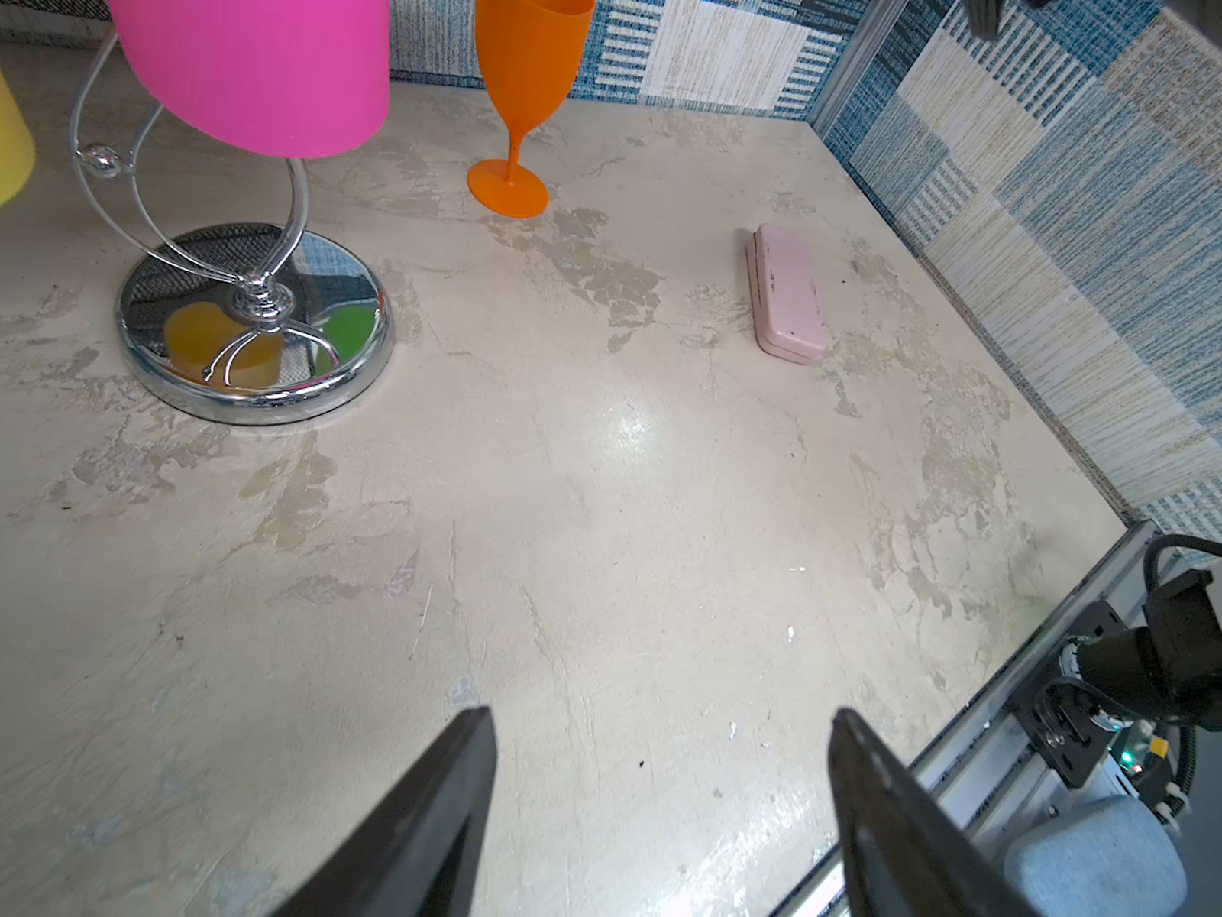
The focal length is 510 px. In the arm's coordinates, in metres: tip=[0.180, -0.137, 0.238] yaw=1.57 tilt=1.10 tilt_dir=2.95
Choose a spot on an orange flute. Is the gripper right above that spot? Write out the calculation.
Orange flute: pixel (531, 33)
Going straight down, the gripper lands at: (512, 791)
Error right in the picture ~ -0.072 m (measured in the arm's xy plane; from this camera angle, the point appears right of the landing spot)
Error up in the picture ~ 0.405 m
Picture right, in the arm's axes = (cos(yaw), sin(yaw)) = (cos(1.57), sin(1.57)) = (0.001, 1.000)
Picture up, in the arm's axes = (-sin(yaw), cos(yaw)) = (-1.000, 0.001)
Move = error right * picture right + error up * picture up = -0.072 * (0.001, 1.000) + 0.405 * (-1.000, 0.001) = (-0.405, -0.072) m
New position = tip + move = (0.180, -0.137) + (-0.405, -0.072) = (-0.225, -0.209) m
Distance to move = sqrt((-0.405)**2 + (-0.072)**2) = 0.411 m
Lined up (within 0.02 m)? 0.411 >= 0.02, so no
